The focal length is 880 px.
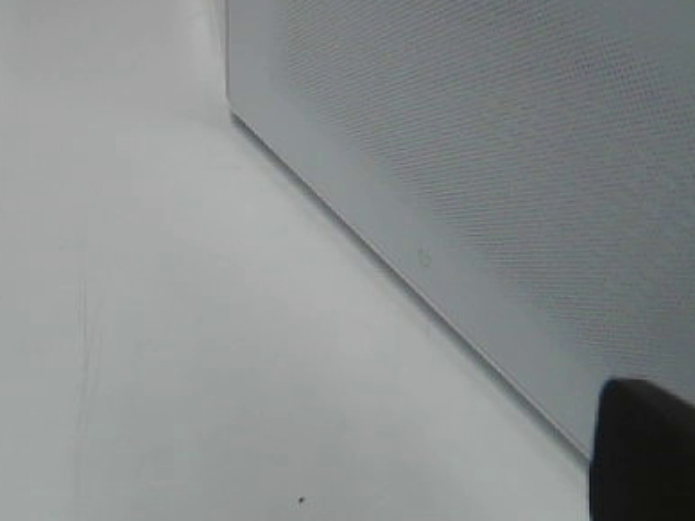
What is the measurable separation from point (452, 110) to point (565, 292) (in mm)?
86

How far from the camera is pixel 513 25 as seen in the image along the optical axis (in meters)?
0.321

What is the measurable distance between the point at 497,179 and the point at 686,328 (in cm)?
9.0

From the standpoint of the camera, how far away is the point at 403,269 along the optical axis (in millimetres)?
461

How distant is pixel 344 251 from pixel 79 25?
264 mm

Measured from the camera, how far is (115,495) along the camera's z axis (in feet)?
1.237

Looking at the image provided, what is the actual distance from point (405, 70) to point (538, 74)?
0.073m

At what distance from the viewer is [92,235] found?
47.1 centimetres

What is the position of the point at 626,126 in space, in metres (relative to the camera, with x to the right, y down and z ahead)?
(0.091, -0.044, 0.302)

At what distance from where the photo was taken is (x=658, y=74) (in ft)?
0.930

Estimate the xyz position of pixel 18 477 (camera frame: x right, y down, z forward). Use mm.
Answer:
(-144, 95, 378)

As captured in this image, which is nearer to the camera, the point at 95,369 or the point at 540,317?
the point at 540,317

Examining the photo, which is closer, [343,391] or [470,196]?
[470,196]

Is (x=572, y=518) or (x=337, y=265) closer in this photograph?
(x=572, y=518)

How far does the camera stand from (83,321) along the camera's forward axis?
0.433m

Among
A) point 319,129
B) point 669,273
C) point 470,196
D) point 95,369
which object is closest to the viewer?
point 669,273

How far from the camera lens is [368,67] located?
1.316ft

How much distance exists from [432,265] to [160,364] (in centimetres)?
14.0

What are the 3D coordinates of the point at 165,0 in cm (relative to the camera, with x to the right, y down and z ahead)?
(-12.9, -18.5, 61.6)

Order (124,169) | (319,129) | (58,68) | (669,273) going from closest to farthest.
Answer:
1. (669,273)
2. (319,129)
3. (124,169)
4. (58,68)

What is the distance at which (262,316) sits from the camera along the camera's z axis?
1.462ft

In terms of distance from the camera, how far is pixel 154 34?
589 mm
